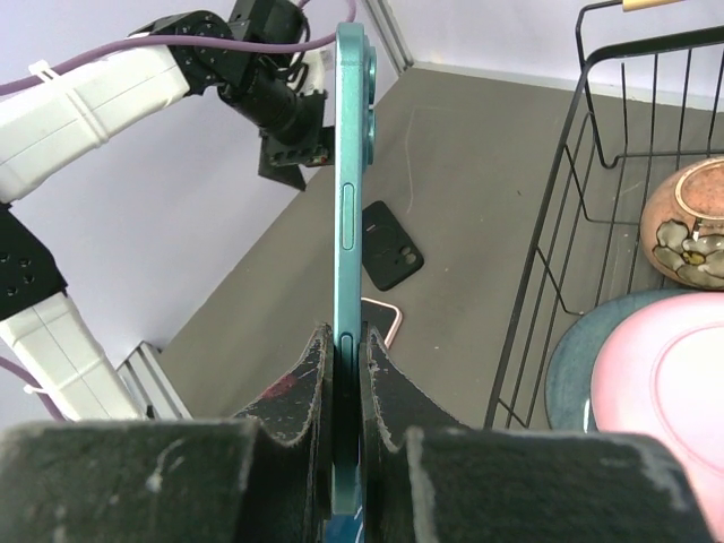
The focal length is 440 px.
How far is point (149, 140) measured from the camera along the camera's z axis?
2.153ft

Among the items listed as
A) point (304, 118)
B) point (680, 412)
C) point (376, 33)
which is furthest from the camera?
point (376, 33)

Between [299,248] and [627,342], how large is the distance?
491 millimetres

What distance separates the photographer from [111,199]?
0.656 meters

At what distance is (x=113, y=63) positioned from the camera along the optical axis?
35.2cm

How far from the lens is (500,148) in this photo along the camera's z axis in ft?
2.096

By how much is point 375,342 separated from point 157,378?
696 mm

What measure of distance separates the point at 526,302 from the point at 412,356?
5.74 inches

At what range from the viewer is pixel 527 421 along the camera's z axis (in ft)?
1.427

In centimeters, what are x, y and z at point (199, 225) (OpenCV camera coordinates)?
(-28.0, -8.5, 76.3)

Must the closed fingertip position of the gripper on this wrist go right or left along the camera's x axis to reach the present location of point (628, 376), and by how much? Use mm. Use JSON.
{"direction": "right", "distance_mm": 220}

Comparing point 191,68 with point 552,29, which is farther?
point 552,29

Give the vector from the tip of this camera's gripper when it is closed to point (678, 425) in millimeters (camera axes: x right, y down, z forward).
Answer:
(238, 91, 175)

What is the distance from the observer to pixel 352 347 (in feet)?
0.385

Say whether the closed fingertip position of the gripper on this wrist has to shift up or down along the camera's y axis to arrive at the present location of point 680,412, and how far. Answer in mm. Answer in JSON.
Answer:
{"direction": "down", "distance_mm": 82}

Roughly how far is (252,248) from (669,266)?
1.995 feet

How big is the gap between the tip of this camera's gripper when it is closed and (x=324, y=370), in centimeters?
4.6

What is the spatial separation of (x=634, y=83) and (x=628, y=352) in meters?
0.404

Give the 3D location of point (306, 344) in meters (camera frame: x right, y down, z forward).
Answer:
(-0.077, 0.096, 0.616)

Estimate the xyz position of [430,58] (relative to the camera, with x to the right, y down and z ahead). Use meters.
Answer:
(0.131, -0.413, 0.838)

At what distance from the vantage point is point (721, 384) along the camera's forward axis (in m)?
0.326

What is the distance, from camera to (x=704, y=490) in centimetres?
30.3

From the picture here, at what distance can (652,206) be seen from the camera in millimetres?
420

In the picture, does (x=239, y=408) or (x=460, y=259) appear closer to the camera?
(x=460, y=259)

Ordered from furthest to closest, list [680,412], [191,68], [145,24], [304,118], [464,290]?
[145,24] → [464,290] → [304,118] → [191,68] → [680,412]

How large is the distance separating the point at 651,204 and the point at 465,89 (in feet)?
1.359

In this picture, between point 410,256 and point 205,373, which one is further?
point 205,373
